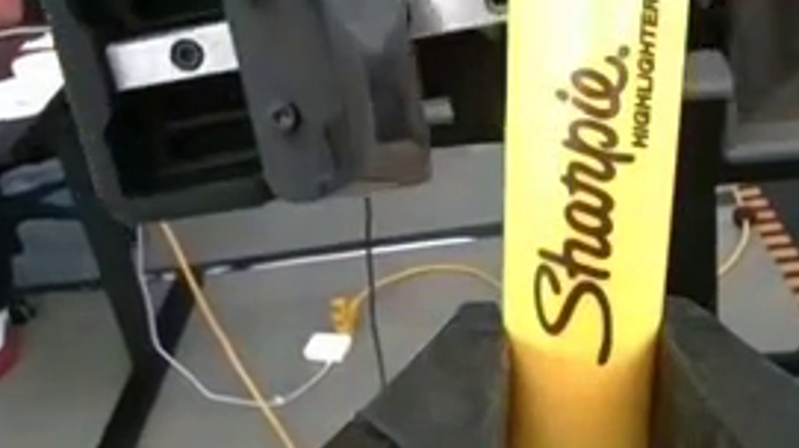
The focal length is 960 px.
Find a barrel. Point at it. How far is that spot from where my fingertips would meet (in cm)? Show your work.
Where the fingertips would meet: at (574, 338), depth ≈ 11.0 cm
Barrel: at (573, 443), depth ≈ 9.2 cm
Ahead = object depth - fingertip depth = 9.2 - 11.0 = -1.8 cm
Right of the fingertips ≈ -0.2 cm
Down from the fingertips ≈ 0.7 cm
Total distance = sqrt(ahead^2 + right^2 + down^2) = sqrt((-1.8)^2 + (-0.2)^2 + 0.7^2) = 1.9 cm
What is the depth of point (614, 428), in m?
0.092
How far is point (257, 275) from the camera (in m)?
2.526
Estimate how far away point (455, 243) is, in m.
2.554
